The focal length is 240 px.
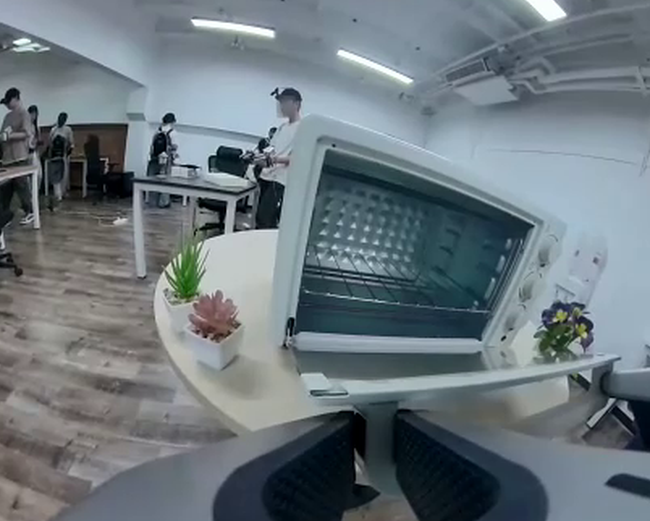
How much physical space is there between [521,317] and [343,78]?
205.61 inches

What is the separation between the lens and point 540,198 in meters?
2.173

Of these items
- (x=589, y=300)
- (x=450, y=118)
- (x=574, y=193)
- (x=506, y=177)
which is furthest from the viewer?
(x=450, y=118)

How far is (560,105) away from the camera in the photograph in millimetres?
1941

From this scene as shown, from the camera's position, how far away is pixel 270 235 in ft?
2.838

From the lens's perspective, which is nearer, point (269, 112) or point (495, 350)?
point (495, 350)

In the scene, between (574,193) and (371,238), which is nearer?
(371,238)

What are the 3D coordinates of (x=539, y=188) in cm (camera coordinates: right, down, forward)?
(246.4, -95.2, 220.3)

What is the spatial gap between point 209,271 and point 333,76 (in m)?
5.022

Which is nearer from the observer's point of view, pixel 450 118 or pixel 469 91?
pixel 469 91

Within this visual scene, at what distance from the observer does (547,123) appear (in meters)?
2.129

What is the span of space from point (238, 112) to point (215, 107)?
42.4 centimetres

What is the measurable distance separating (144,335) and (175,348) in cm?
129.2

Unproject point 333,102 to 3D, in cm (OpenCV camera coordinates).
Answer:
(7.8, -297.7, 431.7)

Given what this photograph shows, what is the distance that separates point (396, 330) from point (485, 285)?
189 mm

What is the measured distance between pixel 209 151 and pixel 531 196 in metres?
5.111

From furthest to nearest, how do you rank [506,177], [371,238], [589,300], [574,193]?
1. [506,177]
2. [574,193]
3. [589,300]
4. [371,238]

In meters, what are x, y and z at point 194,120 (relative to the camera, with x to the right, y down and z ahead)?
(-2.399, -2.540, 4.082)

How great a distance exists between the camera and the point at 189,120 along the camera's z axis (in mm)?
4070

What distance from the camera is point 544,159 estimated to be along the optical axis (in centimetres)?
216.9

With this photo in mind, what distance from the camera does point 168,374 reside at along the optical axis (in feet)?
3.348

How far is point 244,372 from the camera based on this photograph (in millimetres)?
263

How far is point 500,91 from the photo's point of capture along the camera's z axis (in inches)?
98.52
